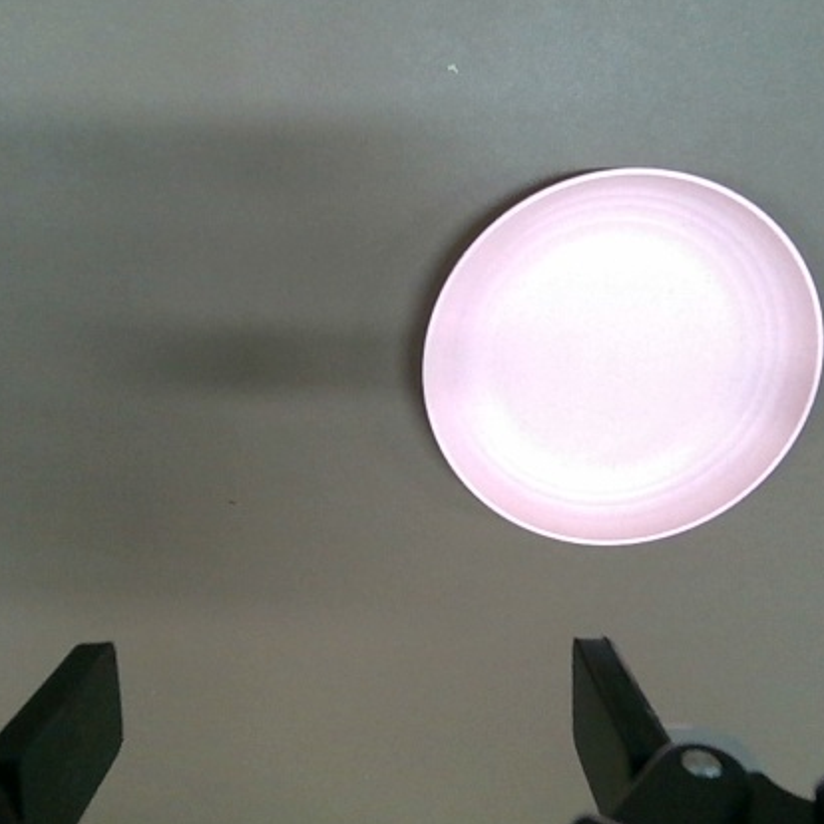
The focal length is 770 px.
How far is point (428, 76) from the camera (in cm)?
36.3
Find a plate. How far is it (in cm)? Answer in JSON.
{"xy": [623, 345], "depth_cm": 39.3}
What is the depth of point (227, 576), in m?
0.458
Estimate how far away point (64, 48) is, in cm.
36.5
